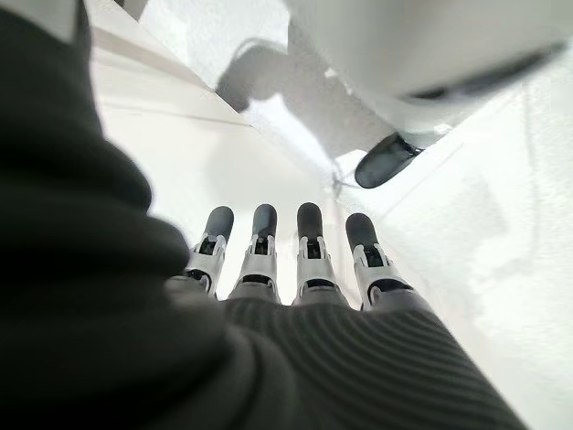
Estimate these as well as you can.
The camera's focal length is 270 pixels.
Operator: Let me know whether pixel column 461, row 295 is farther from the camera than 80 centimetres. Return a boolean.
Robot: false
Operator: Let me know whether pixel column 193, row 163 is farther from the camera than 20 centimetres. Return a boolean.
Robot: true
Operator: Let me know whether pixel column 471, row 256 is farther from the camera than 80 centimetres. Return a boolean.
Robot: false
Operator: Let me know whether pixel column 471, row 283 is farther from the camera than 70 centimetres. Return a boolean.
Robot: false
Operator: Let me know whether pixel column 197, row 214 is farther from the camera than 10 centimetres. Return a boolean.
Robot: true
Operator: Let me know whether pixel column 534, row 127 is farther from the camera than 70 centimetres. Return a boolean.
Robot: false
